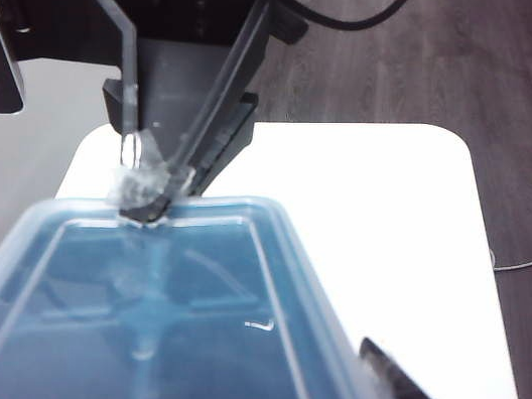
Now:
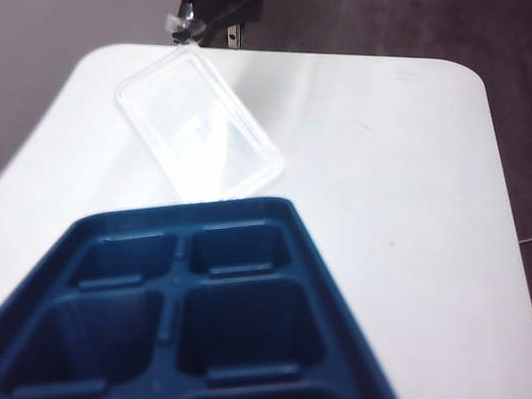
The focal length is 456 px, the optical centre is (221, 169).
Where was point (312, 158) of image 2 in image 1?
[304, 242]
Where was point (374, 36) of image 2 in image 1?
[374, 53]
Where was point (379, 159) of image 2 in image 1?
[368, 241]
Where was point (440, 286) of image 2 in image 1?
[429, 384]
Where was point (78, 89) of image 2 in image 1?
[80, 173]
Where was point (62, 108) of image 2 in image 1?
[66, 195]
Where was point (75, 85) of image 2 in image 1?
[77, 169]
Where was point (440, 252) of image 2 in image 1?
[429, 345]
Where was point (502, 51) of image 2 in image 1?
[504, 60]
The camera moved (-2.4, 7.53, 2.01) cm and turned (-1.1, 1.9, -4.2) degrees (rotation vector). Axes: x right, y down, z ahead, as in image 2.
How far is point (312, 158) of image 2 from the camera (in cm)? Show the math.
Match in image 1: (304, 242)
Lens distortion: small
Corrected for the turn = (304, 242) rotated by (1.1, -1.9, 4.2) degrees = (283, 238)
Shift in y = 238 - 158 = 80 px
Pixels from centre = 238 - 169 = 69 px
Depth = (focal length * move down - pixels from centre * move ahead) / shift = (456 * 7.53 - 69 * 2.01) / 80 = (3433.68 - 138.69) / 80 = 3294.99 / 80 = 41.2 cm
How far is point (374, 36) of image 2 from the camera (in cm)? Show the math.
Match in image 1: (374, 53)
Lens distortion: small
Corrected for the turn = (374, 53) rotated by (1.1, -1.9, 4.2) degrees = (366, 56)
Shift in y = 56 - 36 = 20 px
Pixels from centre = 56 - 169 = -113 px
Depth = (focal length * move down - pixels from centre * move ahead) / shift = (456 * 7.53 - (-113) * 2.01) / 20 = (3433.68 - (-227.13)) / 20 = 3660.81 / 20 = 183.0 cm
